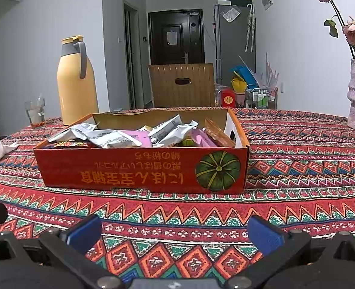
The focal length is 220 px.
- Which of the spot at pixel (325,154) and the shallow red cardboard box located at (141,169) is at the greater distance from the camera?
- the spot at pixel (325,154)
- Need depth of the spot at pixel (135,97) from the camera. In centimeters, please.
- around 401.0 centimeters
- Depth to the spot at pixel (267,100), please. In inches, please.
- around 75.9 inches
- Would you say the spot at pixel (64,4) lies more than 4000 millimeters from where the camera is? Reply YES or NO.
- NO
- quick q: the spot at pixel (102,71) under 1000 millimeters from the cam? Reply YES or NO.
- NO
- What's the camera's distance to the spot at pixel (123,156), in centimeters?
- around 28.8 centimeters
